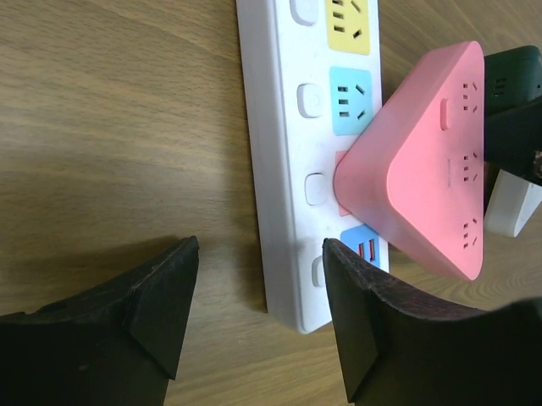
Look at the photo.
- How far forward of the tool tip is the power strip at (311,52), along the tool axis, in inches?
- 2.8 inches
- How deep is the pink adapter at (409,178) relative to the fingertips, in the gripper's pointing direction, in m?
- 0.028 meters
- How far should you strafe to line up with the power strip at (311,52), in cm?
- 2.4 centimeters right
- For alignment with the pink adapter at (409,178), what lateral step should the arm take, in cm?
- 7.1 centimeters right
